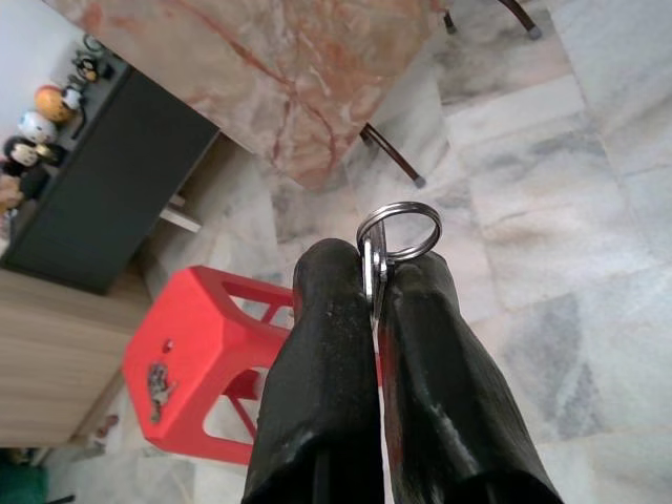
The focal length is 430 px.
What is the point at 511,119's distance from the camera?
3.503 ft

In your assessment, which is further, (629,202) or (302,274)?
(629,202)

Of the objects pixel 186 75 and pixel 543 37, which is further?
pixel 543 37

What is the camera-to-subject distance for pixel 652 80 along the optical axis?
2.943 ft

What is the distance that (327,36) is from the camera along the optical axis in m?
0.874

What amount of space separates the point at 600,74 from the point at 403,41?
45.6 cm

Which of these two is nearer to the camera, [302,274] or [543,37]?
[302,274]

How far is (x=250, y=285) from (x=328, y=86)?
484 mm

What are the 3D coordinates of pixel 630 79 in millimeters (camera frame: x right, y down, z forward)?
(634, -376, 925)

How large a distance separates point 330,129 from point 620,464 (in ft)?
2.767

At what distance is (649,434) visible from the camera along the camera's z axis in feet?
2.282

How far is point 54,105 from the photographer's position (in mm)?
1472

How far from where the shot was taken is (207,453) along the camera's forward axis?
0.806 meters

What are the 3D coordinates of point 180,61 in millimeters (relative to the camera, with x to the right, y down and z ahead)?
(-286, -340, 761)

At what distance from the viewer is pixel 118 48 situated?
707mm

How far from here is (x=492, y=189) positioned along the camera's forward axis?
103.1 centimetres

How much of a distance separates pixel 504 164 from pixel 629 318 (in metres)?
0.445

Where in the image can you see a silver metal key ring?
(398, 230)
